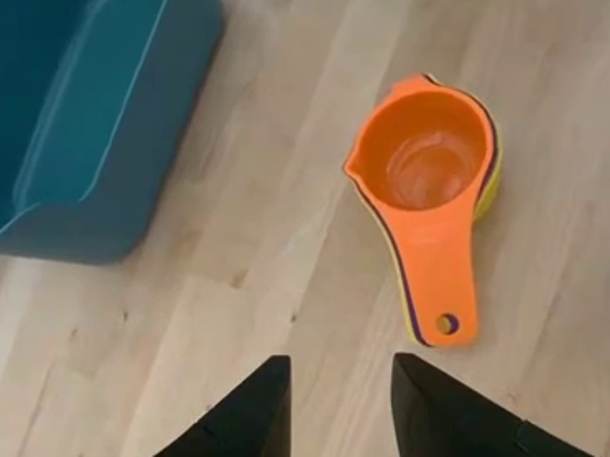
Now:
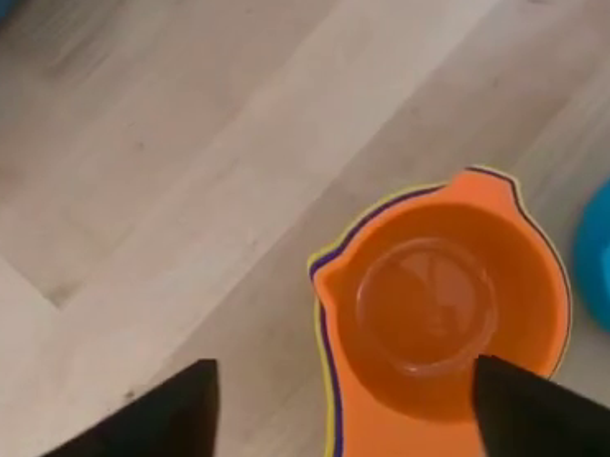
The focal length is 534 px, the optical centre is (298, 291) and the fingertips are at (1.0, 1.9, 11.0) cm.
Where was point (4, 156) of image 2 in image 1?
[189, 227]
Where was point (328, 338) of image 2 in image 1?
[364, 193]
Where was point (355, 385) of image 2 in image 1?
[388, 209]
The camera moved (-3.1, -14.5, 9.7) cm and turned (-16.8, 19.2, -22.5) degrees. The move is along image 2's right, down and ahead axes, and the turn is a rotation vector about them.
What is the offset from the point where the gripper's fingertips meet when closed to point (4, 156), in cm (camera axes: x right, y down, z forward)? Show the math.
Same point in image 1: (189, 227)
Lens distortion: small
Without the rotation = (189, 227) rotated by (16.8, -19.2, 22.5) degrees = (40, -50)
Shift in y = -50 - 156 = -206 px
Pixels from centre = -50 - 291 = -341 px
Depth = (focal length * move down - pixels from centre * move ahead) / shift = (534 * (-14.5) - (-341) * 9.7) / (-206) = (-7743 - (-3307.7)) / (-206) = -4435.3 / (-206) = 21.5 cm
Right of the camera ~ -12.0 cm
Down from the camera ~ -5.5 cm
Offset = (right, down, depth) - fingertips = (-12.0, -5.5, 21.5) - (1.0, 1.9, 11.0) = (-13.0, -7.4, 10.5) cm
Between the fingers? no
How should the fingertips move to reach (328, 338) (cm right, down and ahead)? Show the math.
Same point in image 1: (364, 193)
Lens distortion: small
Without the rotation = (364, 193) rotated by (16.8, -19.2, 22.5) degrees = (254, 20)
Shift in y = 20 - 338 = -318 px
Pixels from centre = 20 - 291 = -271 px
Depth = (focal length * move down - pixels from centre * move ahead) / shift = (534 * (-14.5) - (-271) * 9.7) / (-318) = (-7743 - (-2628.7)) / (-318) = -5114.3 / (-318) = 16.1 cm
Right of the camera = (x - centre x) * depth / focal length = (328 - 298) * 16.1 / 534 = 0.9 cm
Down from the camera = (y - centre y) * depth / focal length = (338 - 291) * 16.1 / 534 = 1.4 cm
Offset = (right, down, depth) - fingertips = (0.9, 1.4, 16.1) - (1.0, 1.9, 11.0) = (-0.1, -0.5, 5.1) cm
Between the fingers? no
